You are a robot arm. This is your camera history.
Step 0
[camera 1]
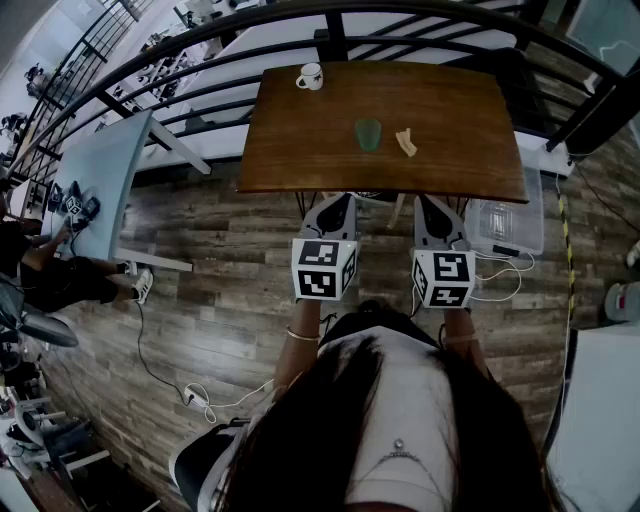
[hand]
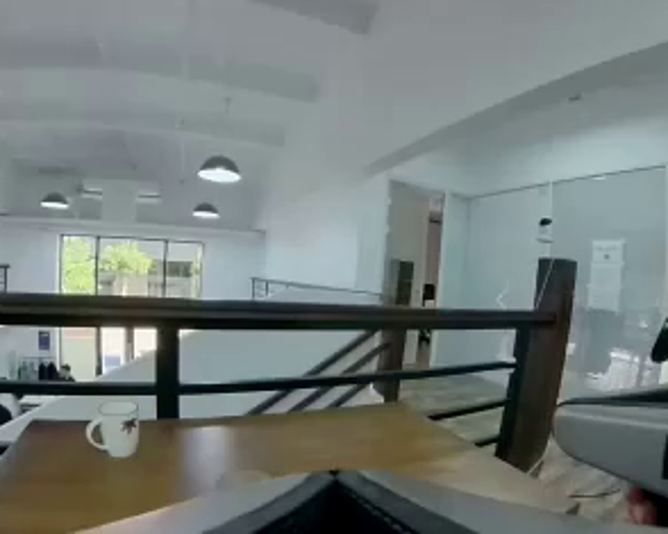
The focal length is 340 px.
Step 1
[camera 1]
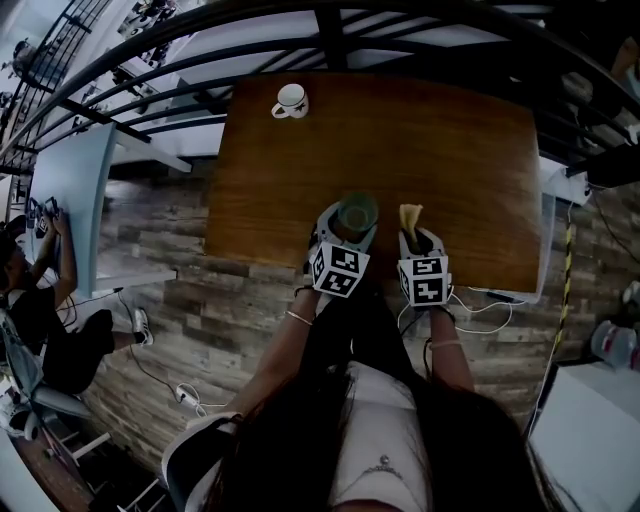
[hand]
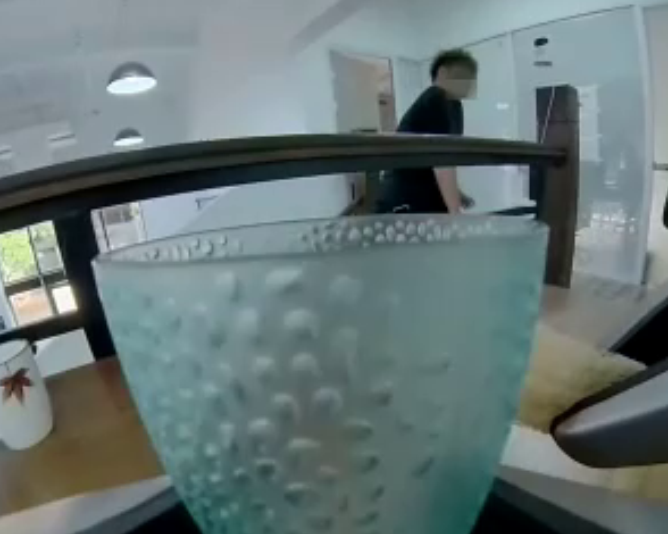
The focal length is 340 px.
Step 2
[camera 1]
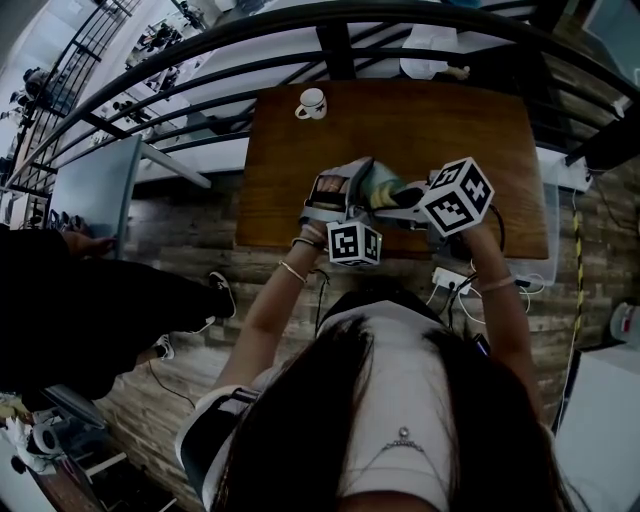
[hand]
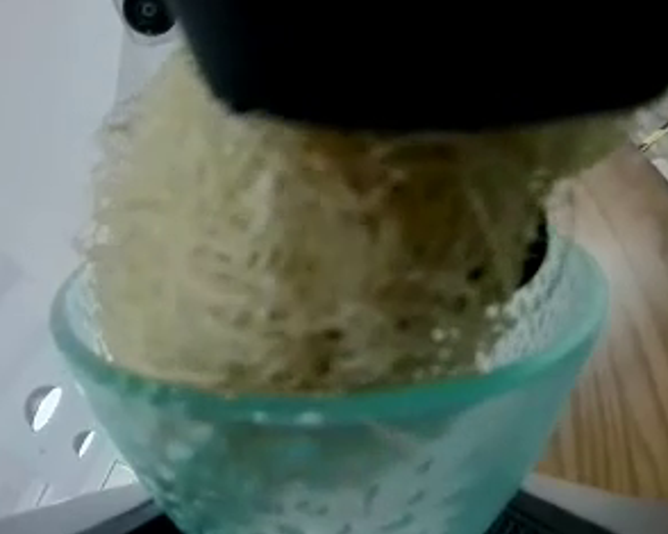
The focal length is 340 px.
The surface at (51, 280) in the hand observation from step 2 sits two hundred ninety-two centimetres from the camera.
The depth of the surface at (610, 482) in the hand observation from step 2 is nineteen centimetres.
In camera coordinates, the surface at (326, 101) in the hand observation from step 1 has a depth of three hundred thirty-six centimetres.
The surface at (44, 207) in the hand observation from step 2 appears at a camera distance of two hundred twenty-eight centimetres.
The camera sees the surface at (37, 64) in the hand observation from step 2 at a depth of one hundred fifty-one centimetres.
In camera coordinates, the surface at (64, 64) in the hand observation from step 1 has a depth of three hundred sixteen centimetres.
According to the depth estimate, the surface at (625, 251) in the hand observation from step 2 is twenty-nine centimetres from the camera.
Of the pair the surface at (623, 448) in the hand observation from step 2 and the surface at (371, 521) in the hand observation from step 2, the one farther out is the surface at (623, 448) in the hand observation from step 2.
